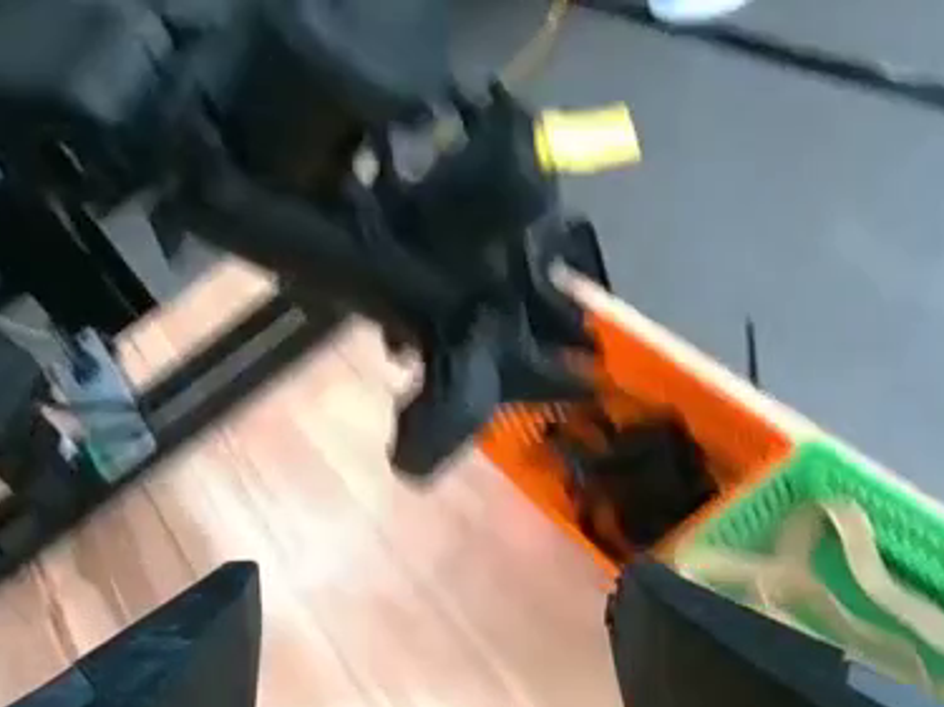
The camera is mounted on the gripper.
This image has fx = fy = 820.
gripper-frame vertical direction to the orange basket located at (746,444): down
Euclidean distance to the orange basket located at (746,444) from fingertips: 14.5 in
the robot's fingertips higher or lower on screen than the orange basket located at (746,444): lower
